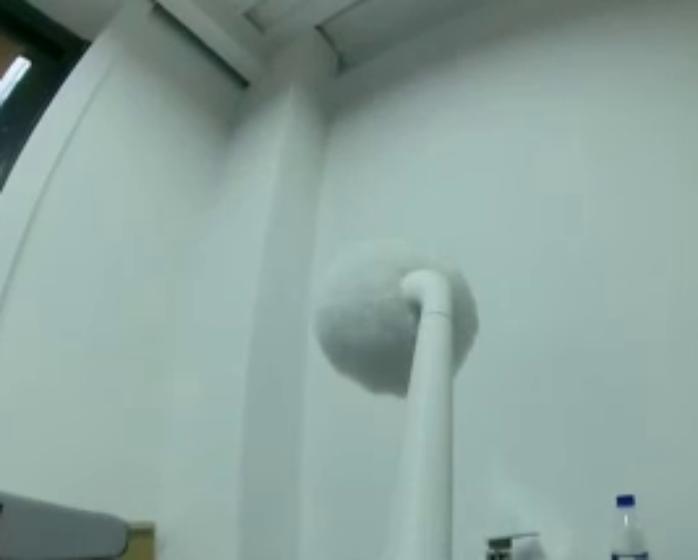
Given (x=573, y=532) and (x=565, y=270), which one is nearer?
(x=573, y=532)

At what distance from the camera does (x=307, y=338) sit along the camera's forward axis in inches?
50.03

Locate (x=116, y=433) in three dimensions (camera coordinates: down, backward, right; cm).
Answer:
(44.4, -111.5, -74.3)

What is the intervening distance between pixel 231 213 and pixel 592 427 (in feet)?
4.40

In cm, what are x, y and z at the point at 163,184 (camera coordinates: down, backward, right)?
(-38.6, -154.5, -72.8)

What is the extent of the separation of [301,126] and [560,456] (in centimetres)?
148.6

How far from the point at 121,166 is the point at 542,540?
1.76 m

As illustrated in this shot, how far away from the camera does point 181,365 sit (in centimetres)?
127.2

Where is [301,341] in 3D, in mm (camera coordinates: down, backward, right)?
(191, -1250, -151)

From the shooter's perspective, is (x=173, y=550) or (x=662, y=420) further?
(x=173, y=550)

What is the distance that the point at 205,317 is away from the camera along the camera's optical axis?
4.237 feet

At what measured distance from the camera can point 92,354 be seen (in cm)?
115.4

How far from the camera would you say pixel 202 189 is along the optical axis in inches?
66.14

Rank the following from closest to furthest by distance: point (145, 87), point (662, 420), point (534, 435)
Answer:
point (662, 420) < point (534, 435) < point (145, 87)

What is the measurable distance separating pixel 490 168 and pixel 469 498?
93.3 cm

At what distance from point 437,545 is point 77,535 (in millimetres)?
196

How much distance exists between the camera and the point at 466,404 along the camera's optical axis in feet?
2.89

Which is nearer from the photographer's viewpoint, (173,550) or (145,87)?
(173,550)

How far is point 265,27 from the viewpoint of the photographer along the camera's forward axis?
2.00m

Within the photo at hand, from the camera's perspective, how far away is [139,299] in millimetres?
1334

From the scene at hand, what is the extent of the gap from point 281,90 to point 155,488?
1638 mm

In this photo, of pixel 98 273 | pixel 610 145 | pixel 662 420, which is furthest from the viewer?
pixel 98 273

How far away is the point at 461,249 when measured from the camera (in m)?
1.08
